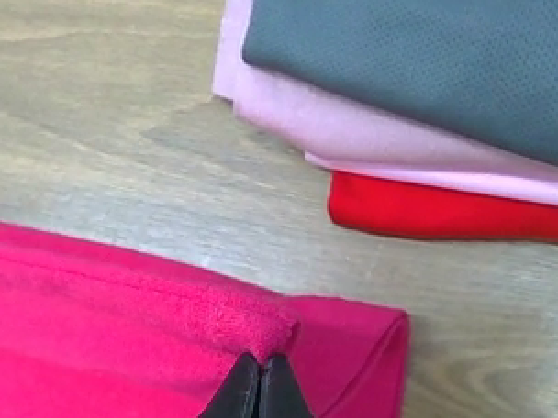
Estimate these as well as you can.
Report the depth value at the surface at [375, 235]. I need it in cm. approximately 23.1 cm
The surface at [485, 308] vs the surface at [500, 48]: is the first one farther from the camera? yes
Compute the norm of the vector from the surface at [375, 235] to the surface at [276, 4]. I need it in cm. approximately 7.7 cm
